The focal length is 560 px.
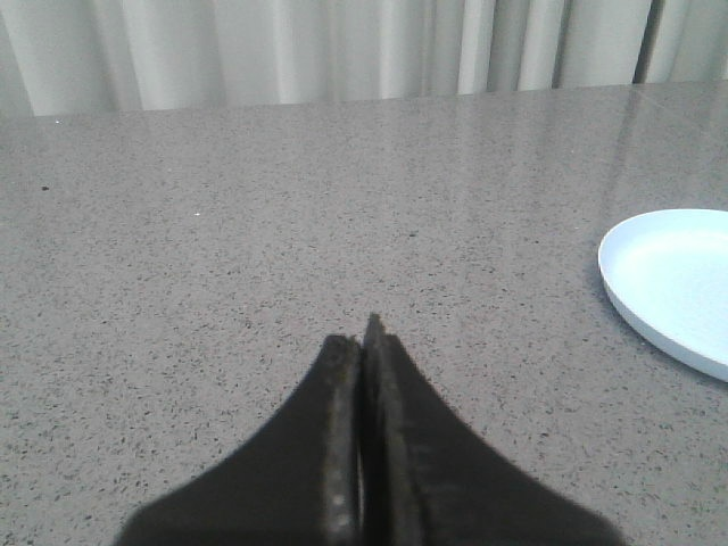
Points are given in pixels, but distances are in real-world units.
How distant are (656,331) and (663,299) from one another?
0.194ft

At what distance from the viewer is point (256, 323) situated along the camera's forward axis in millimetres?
366

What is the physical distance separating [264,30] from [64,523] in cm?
58.2

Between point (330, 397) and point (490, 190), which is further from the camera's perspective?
point (490, 190)

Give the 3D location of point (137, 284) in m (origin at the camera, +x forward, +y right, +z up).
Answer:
(0.404, -0.164, -0.027)

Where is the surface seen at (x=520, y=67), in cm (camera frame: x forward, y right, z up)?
(76.2, 21.1, 24.5)

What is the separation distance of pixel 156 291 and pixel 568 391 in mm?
279

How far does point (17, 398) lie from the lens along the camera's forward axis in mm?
316

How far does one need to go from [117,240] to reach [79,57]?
361 millimetres

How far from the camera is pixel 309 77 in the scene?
72.4 centimetres

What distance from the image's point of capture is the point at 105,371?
33.3 centimetres

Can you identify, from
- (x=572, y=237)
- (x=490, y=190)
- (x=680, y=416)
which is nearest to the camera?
(x=680, y=416)

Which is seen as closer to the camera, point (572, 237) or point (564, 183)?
point (572, 237)

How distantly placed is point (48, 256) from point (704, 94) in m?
0.775

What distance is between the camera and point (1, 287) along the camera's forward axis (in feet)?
1.327

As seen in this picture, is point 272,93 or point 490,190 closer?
point 490,190

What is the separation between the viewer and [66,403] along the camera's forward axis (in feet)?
1.027

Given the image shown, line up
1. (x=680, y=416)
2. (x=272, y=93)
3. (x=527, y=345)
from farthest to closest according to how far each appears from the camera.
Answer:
(x=272, y=93) → (x=527, y=345) → (x=680, y=416)

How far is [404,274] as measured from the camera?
40.9cm

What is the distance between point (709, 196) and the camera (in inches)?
19.76

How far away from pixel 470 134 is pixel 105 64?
18.24 inches

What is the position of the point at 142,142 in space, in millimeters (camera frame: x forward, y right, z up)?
(625, -247, 117)

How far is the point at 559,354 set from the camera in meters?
0.338
